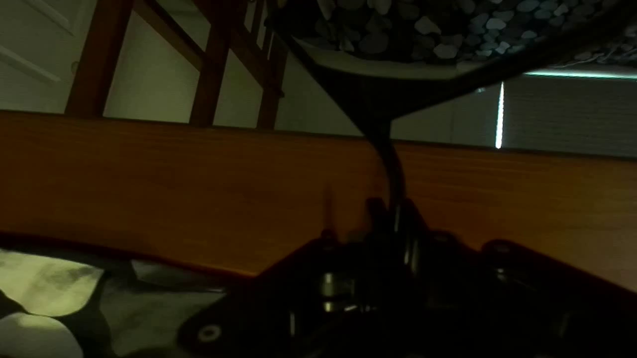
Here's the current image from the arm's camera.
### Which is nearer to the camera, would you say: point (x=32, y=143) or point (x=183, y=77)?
Point (x=32, y=143)

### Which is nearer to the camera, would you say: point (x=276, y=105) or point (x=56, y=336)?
Point (x=56, y=336)

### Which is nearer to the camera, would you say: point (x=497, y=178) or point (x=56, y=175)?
Point (x=497, y=178)

